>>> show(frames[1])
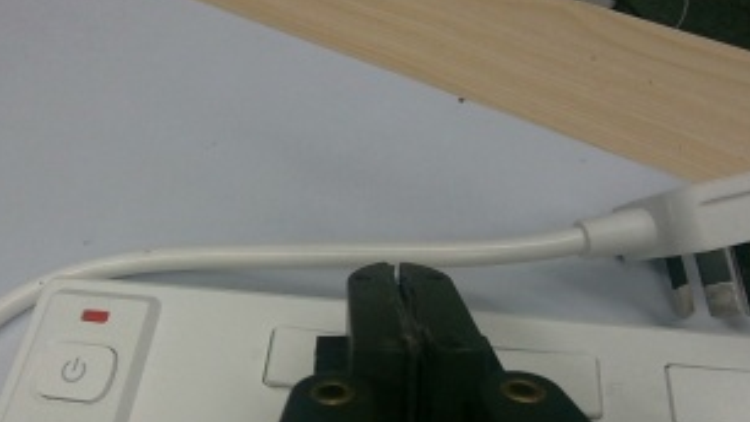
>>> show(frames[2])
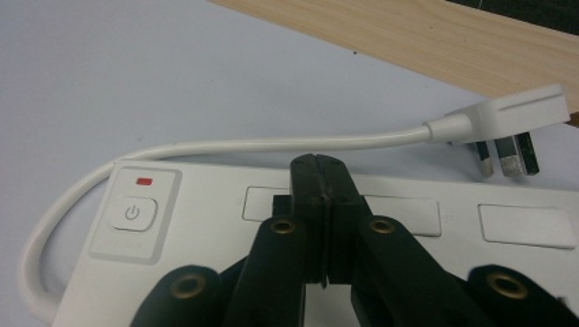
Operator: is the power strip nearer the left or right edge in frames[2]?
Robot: left
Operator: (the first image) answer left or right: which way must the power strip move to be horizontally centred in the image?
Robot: right
